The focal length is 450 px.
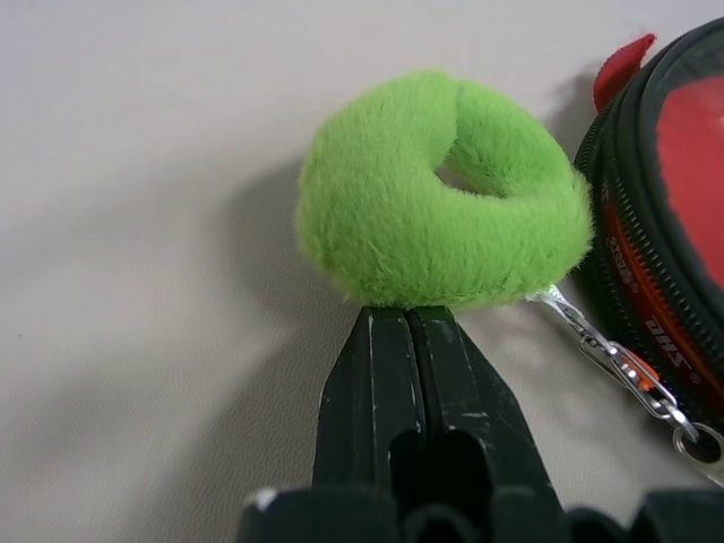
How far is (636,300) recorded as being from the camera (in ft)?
0.339

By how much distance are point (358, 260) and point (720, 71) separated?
0.464ft

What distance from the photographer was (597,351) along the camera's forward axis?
0.351 feet

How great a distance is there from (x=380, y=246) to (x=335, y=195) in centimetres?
1.3

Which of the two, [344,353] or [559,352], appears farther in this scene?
[559,352]

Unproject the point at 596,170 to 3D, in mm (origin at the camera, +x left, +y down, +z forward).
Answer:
(-63, -28, 119)

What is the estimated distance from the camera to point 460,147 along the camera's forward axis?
0.329ft

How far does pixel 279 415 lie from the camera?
9.5 cm

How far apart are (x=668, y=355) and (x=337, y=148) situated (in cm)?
8.6

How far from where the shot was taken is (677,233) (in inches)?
3.84

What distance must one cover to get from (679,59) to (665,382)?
9.6 centimetres

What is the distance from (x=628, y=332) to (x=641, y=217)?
0.090 feet

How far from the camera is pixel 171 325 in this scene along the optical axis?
0.336 feet

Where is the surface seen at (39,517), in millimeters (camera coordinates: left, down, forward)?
(60, 46, 82)

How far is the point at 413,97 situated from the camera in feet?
0.305

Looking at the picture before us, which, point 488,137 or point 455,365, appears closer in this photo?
point 455,365

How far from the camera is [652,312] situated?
10.0 cm

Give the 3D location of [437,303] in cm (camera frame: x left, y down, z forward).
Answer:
(-1.4, 0.6, 8.3)

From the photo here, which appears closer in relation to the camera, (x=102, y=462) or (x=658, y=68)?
(x=102, y=462)

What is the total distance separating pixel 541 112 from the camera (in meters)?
0.152

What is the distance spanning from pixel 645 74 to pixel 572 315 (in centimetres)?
7.5
